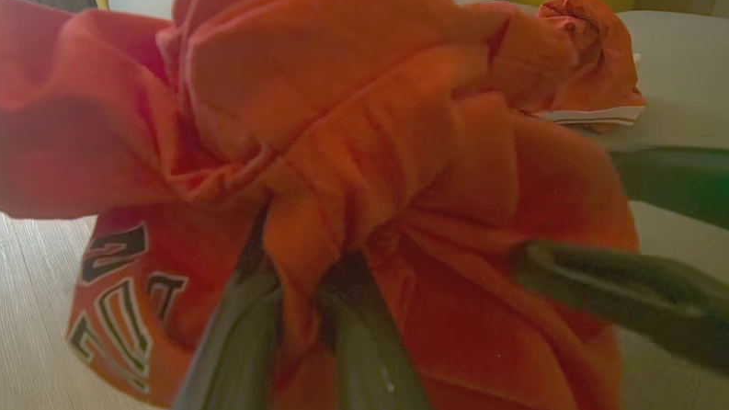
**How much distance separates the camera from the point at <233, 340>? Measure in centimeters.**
7.0 cm or so.

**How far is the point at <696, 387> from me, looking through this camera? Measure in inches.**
Roughly 14.3 in from the viewpoint.

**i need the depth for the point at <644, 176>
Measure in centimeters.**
The camera is 12.9 cm from the point at <644, 176>.

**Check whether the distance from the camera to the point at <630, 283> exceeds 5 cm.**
yes

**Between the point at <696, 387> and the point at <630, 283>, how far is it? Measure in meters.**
It's about 0.353 m.

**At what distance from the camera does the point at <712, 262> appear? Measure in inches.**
It's about 14.6 in away.

